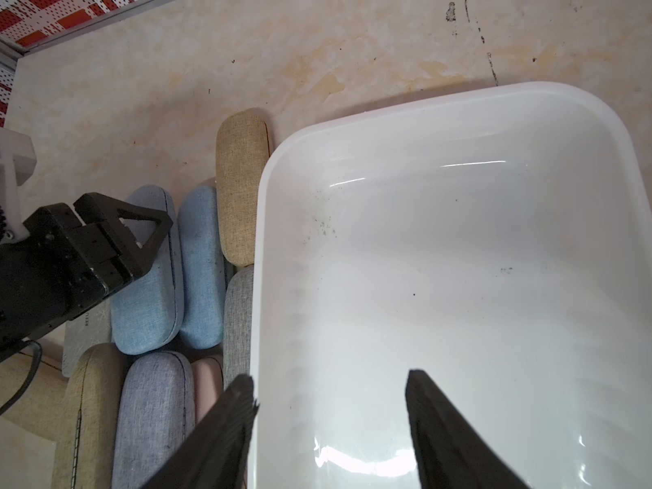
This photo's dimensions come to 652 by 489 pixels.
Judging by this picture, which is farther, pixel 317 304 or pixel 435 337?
pixel 317 304

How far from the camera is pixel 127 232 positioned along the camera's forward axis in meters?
0.22

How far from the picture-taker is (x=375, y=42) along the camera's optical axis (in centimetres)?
31.5

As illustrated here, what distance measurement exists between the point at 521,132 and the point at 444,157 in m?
0.06

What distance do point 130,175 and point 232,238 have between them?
22.7 centimetres

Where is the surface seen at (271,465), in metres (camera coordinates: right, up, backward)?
(-0.042, -0.159, -0.212)

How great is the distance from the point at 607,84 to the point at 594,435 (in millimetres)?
268

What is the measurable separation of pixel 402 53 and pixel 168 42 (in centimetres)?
36.2

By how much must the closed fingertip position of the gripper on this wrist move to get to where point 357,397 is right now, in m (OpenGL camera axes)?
(0.027, -0.076, -0.148)

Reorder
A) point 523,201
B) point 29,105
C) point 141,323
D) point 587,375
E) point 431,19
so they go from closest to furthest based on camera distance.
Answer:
1. point 587,375
2. point 523,201
3. point 141,323
4. point 431,19
5. point 29,105

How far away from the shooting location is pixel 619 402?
17.6cm

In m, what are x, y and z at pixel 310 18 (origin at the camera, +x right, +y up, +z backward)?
(-0.020, 0.271, -0.350)

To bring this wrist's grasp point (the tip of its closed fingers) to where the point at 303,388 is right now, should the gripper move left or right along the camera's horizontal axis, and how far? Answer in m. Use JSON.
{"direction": "left", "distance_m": 0.021}

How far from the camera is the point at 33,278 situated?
179 mm

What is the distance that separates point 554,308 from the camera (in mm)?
214

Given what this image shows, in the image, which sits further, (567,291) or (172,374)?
(172,374)

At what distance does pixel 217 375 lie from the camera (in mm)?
267

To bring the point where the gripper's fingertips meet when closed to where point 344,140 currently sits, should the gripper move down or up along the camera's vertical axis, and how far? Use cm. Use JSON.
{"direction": "up", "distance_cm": 13.0}

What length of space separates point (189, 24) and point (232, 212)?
33.2 centimetres

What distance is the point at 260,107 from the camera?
343mm

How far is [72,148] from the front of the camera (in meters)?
0.43

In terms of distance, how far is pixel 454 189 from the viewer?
0.826ft

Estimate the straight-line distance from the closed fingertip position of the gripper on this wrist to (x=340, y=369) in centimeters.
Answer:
16.5

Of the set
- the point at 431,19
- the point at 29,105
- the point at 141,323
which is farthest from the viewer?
the point at 29,105

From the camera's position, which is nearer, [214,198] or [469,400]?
[469,400]

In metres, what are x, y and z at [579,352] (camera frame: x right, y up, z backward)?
(0.186, -0.074, -0.202)

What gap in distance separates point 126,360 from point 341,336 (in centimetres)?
20.6
